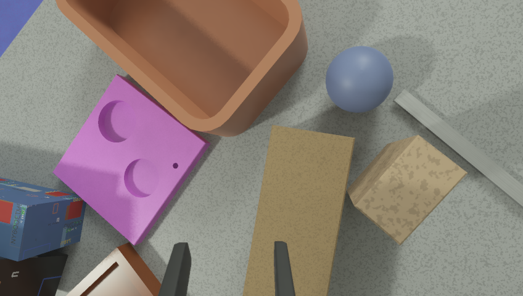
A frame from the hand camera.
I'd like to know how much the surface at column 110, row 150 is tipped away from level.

~0 deg

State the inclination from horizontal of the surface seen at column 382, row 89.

~51 deg

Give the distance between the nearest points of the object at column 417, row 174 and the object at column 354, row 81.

~0.9 inches

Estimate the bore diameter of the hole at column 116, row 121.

~1.2 inches

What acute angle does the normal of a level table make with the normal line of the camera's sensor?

~12 deg

